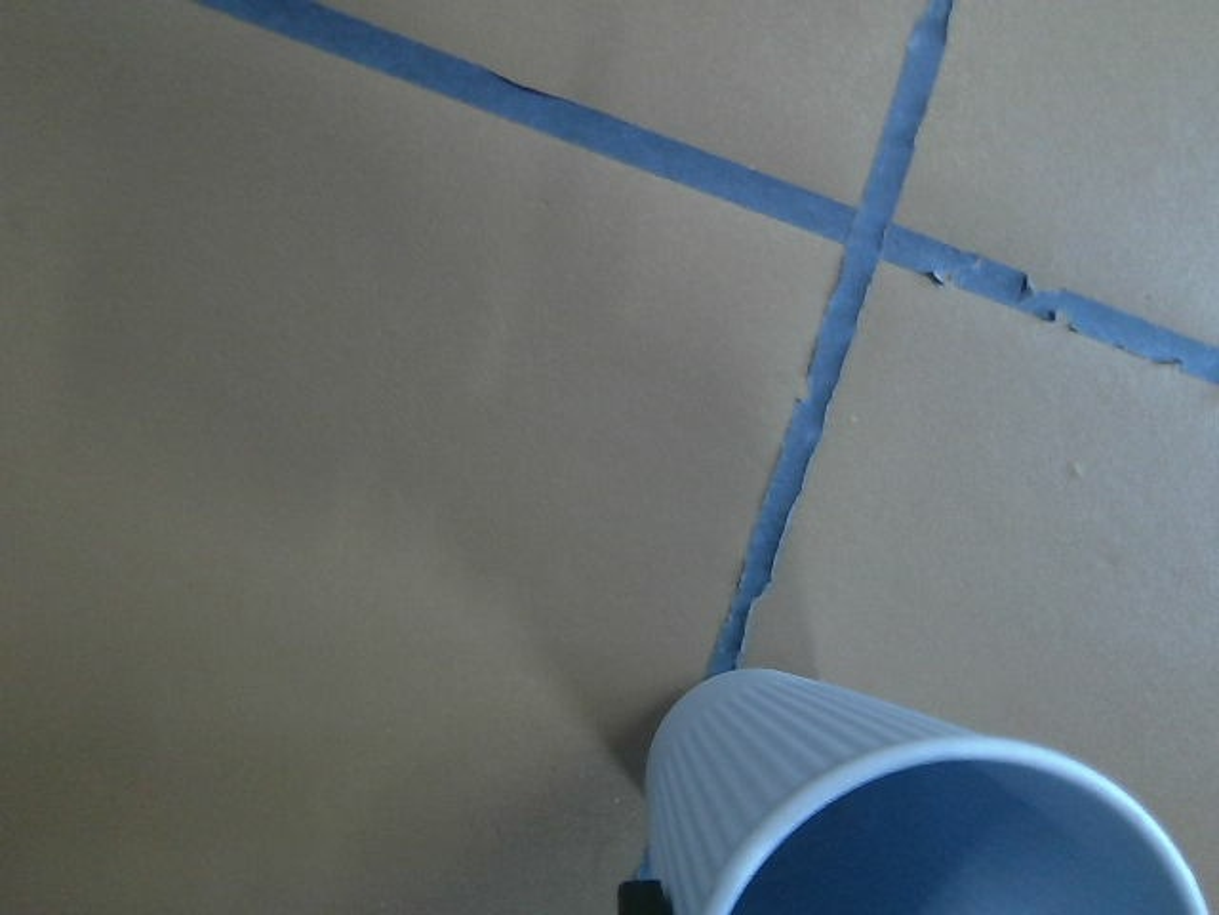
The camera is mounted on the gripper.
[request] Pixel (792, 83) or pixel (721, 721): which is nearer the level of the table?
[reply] Pixel (792, 83).
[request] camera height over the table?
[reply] ~22.7 centimetres.
